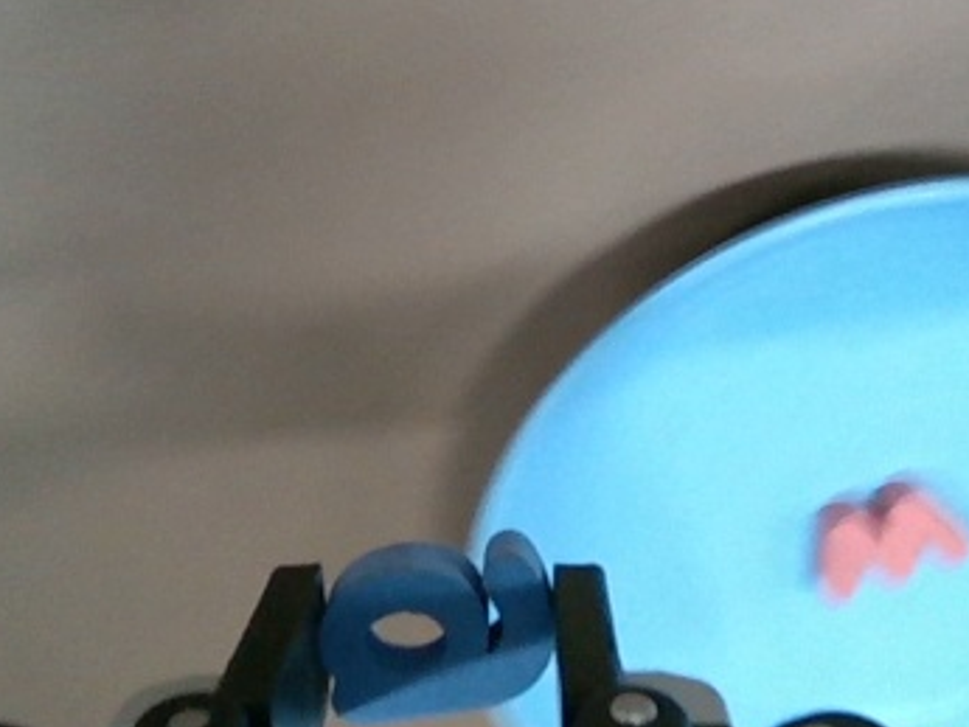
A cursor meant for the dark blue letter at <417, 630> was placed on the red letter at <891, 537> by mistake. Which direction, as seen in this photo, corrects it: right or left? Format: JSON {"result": "left"}
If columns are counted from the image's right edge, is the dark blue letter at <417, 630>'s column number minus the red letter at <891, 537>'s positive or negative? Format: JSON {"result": "positive"}
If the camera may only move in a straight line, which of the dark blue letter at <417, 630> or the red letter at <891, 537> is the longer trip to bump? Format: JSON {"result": "the red letter"}
